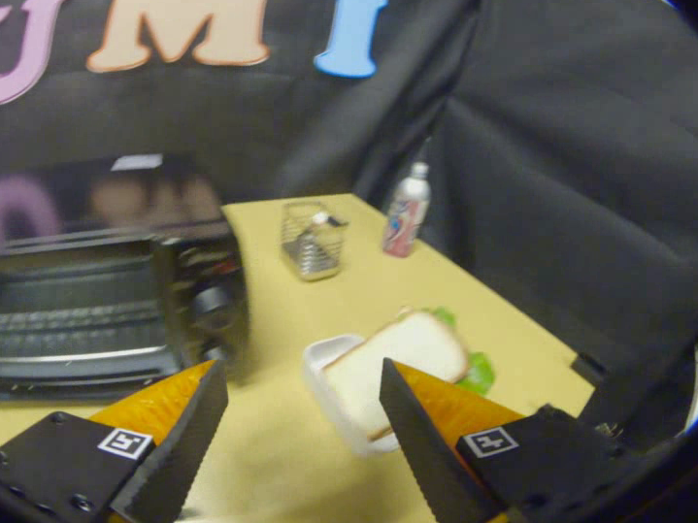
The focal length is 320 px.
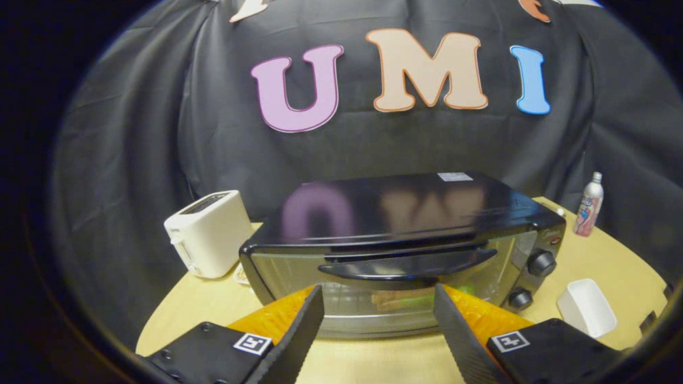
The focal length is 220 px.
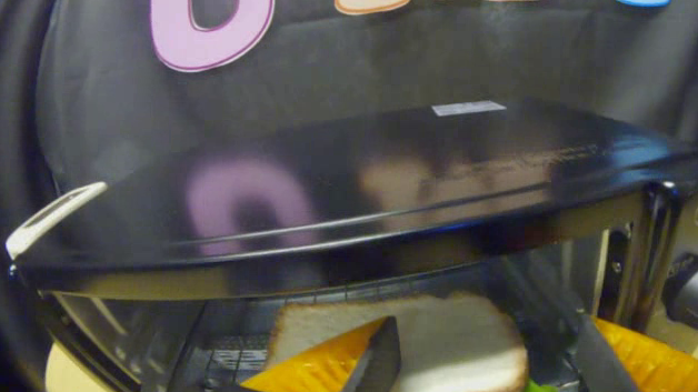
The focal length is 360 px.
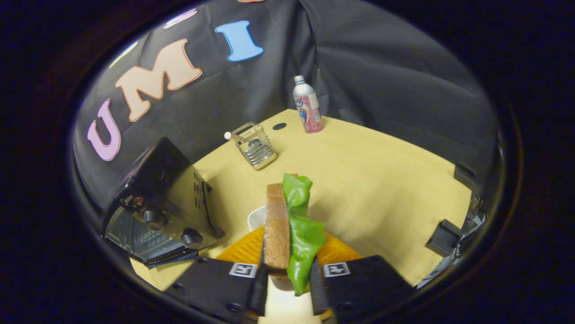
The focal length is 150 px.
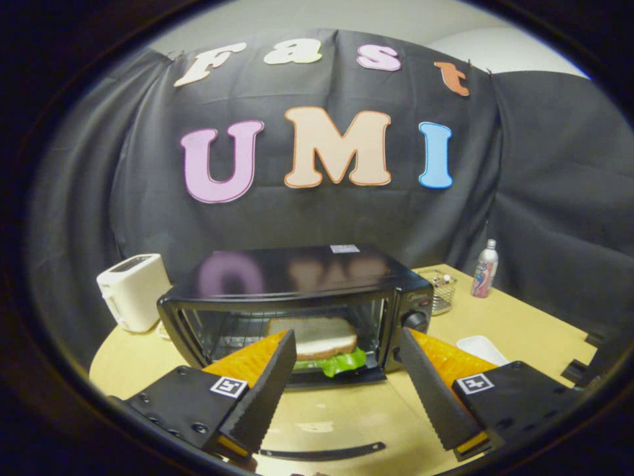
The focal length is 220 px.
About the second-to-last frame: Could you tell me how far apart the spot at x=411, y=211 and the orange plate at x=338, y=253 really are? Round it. 19 cm
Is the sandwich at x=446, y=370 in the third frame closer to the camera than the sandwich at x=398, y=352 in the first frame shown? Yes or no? Yes
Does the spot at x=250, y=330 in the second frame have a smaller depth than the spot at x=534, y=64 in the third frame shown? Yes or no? Yes
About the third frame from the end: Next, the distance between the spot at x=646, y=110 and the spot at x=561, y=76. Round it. 22 cm
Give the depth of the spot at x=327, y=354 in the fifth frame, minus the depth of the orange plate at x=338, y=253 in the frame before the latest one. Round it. 14 cm
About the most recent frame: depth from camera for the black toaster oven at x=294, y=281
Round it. 24 cm
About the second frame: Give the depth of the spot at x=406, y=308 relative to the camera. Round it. 19 cm
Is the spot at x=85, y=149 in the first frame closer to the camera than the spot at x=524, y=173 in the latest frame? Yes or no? Yes
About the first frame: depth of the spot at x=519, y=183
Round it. 76 cm
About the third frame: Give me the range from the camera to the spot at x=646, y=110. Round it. 52 cm
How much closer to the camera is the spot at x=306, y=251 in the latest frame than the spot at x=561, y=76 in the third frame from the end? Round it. 15 cm
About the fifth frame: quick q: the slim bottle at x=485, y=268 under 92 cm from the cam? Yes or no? Yes
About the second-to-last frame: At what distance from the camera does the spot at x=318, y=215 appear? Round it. 23 cm
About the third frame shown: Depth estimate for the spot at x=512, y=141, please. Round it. 15 cm
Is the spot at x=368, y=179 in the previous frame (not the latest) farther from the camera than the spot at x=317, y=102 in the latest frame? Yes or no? No
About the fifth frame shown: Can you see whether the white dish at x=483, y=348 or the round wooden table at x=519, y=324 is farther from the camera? The round wooden table
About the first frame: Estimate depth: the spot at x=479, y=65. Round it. 71 cm
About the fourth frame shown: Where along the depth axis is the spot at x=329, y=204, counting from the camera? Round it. 24 cm
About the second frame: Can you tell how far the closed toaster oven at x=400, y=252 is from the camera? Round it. 16 cm
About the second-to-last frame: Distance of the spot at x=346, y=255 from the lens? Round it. 8 cm
